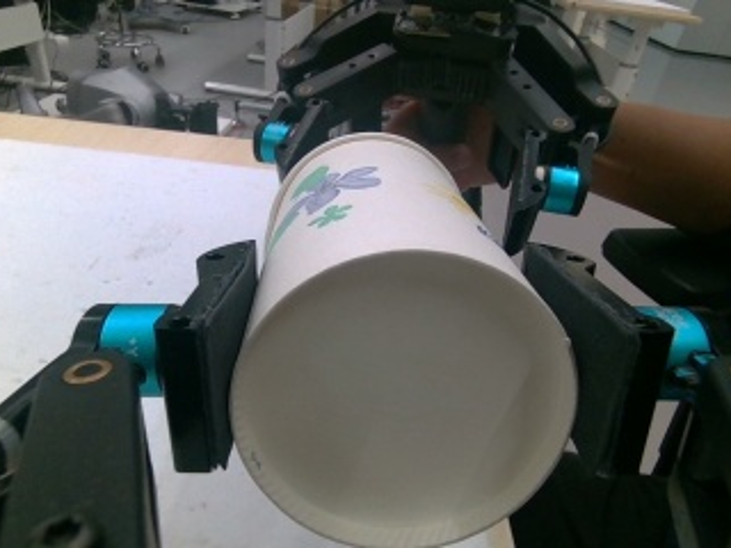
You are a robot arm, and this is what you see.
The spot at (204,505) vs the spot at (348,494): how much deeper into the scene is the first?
Something like 12.2 cm.
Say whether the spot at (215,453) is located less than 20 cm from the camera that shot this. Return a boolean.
True
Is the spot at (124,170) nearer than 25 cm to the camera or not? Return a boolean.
False
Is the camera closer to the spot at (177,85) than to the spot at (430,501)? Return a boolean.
False
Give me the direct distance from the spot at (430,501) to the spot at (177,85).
Best guess: 293.9 cm.
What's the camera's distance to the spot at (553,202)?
Approximately 16.1 cm.
